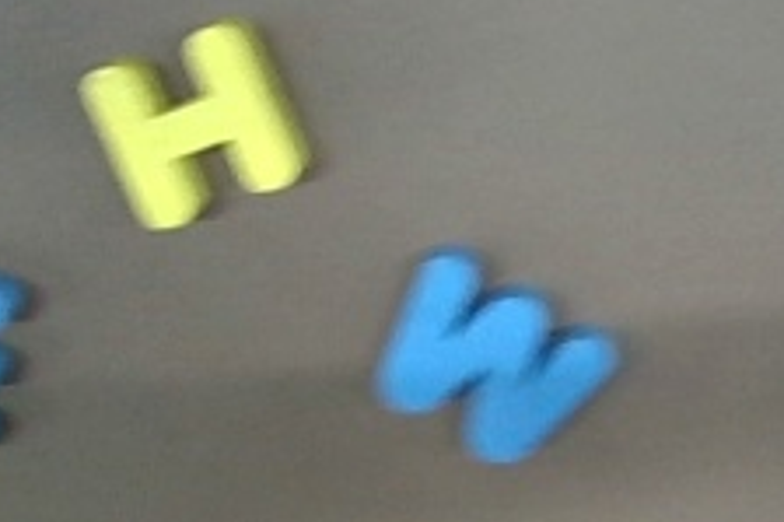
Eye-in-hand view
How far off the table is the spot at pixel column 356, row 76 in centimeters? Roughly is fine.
0
